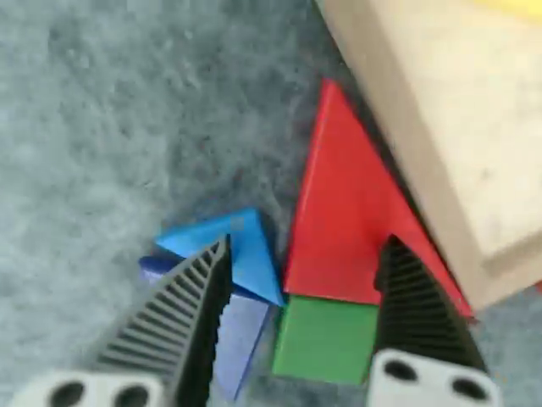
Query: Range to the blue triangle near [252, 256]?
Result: 12.6 centimeters, roughly.
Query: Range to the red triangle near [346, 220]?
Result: 12.2 centimeters, roughly.
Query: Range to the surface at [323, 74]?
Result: 11.1 centimeters, roughly.
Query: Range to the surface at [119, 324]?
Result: 8.7 centimeters, roughly.
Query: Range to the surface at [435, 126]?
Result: 11.3 centimeters, roughly.
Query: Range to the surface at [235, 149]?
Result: 11.9 centimeters, roughly.
